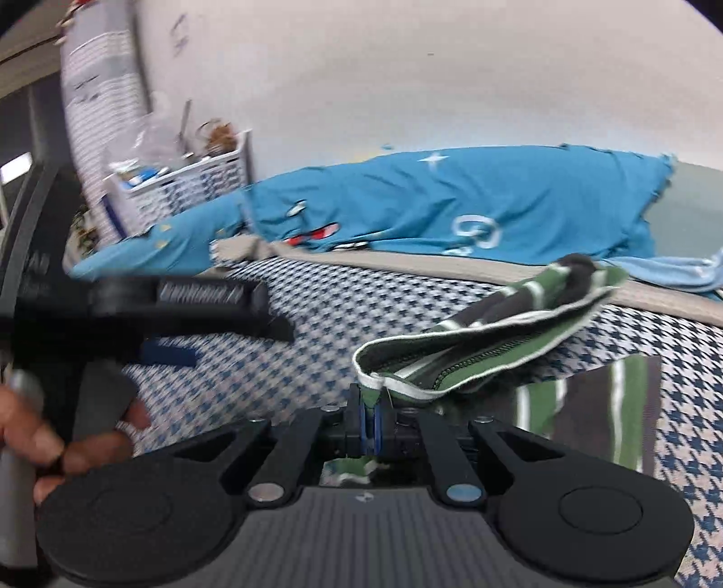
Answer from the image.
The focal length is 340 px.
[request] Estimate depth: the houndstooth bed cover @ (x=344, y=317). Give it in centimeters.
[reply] Roughly 43.7 cm.
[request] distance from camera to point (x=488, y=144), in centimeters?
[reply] Around 45.9 cm.
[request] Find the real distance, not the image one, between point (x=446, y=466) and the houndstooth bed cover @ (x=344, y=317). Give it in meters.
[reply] Just about 0.376 m.
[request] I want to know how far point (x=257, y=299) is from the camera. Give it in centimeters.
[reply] That's 13.6 cm.
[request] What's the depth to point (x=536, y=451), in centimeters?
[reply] Looks like 7.0 cm.
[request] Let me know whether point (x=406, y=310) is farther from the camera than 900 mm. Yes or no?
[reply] no
